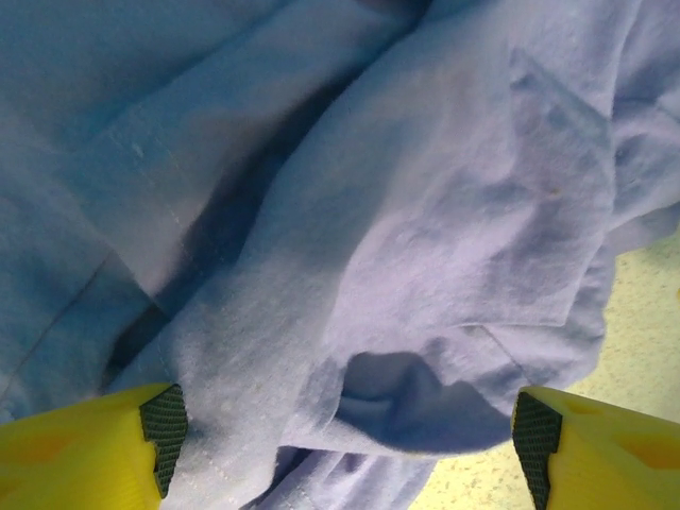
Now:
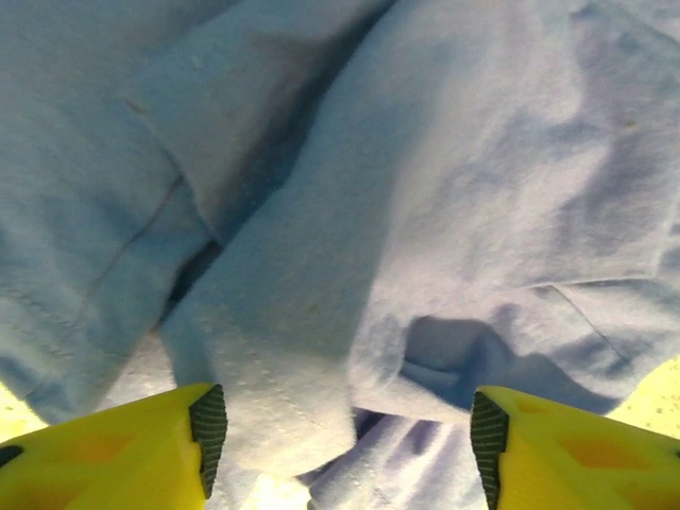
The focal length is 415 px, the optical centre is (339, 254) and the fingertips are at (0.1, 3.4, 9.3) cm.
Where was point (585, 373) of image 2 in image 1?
[501, 399]
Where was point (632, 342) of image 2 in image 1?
[542, 370]
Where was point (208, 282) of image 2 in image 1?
[149, 354]
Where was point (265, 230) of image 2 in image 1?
[212, 312]
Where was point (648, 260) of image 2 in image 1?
[560, 312]
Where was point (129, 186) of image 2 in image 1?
[59, 253]
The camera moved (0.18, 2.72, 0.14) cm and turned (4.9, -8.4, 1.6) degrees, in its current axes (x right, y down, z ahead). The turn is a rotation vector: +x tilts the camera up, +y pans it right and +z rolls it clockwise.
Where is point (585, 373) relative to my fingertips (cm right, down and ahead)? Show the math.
In image 1: (501, 399)
Lens distortion: small
Corrected for the turn = (501, 399) rotated by (-4.9, 8.4, -1.6) degrees = (589, 447)
Shift in y = 447 - 373 = 74 px
Pixels from centre = 447 - 254 = 193 px
Depth = (focal length * move down - pixels from centre * move ahead) / shift = (415 * 2.72 - 193 * 0.14) / 74 = (1128.8 - 27.02) / 74 = 1101.78 / 74 = 14.9 cm
Right of the camera = (x - centre x) * depth / focal length = (585 - 339) * 14.9 / 415 = 8.8 cm
Down from the camera = (y - centre y) * depth / focal length = (373 - 254) * 14.9 / 415 = 4.3 cm
From the fingertips = (right, down, depth) - fingertips = (8.8, 4.3, 14.9) - (0.1, 3.4, 9.3) = (8.7, 0.9, 5.6) cm
Between the fingers? no
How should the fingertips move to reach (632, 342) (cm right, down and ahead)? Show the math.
In image 1: (542, 370)
Lens distortion: small
Corrected for the turn = (542, 370) rotated by (-4.9, 8.4, -1.6) degrees = (636, 415)
Shift in y = 415 - 342 = 73 px
Pixels from centre = 415 - 254 = 161 px
Depth = (focal length * move down - pixels from centre * move ahead) / shift = (415 * 2.72 - 161 * 0.14) / 73 = (1128.8 - 22.54) / 73 = 1106.26 / 73 = 15.2 cm
Right of the camera: about 10.9 cm
Down from the camera: about 3.3 cm
From the fingertips = (right, down, depth) - fingertips = (10.9, 3.3, 15.2) - (0.1, 3.4, 9.3) = (10.8, -0.1, 5.9) cm
Between the fingers? no
